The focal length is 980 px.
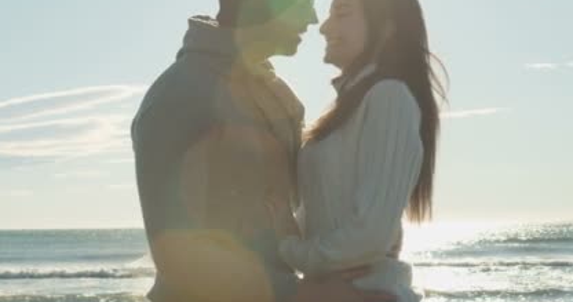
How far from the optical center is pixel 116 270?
31.0m

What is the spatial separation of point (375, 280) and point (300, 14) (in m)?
0.84

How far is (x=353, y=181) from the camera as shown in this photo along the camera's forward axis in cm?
294

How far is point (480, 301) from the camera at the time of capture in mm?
19279

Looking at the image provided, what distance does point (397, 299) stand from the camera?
9.68 feet

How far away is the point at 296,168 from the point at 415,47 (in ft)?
1.77

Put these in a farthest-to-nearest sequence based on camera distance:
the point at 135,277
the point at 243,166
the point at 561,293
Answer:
the point at 135,277 > the point at 561,293 > the point at 243,166

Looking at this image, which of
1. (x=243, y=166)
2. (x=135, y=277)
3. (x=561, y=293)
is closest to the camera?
(x=243, y=166)

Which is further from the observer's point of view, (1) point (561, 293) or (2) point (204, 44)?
(1) point (561, 293)

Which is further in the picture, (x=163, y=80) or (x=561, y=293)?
(x=561, y=293)

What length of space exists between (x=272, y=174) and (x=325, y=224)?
0.77 ft

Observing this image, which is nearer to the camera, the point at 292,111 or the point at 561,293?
the point at 292,111

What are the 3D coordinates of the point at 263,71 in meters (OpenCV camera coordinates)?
(-0.07, -0.25, 3.02)

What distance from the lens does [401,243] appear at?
306 cm

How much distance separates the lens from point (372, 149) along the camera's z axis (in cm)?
287

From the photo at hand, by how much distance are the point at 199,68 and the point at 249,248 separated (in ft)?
1.78

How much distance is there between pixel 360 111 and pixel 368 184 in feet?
0.88

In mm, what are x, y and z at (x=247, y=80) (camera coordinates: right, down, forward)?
(-118, -211, 2941)

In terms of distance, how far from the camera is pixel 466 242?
64402 millimetres

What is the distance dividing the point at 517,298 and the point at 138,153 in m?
18.2

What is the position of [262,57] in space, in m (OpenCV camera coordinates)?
(-0.07, -0.29, 3.00)

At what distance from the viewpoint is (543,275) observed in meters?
27.4

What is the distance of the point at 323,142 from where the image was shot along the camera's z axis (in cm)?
303
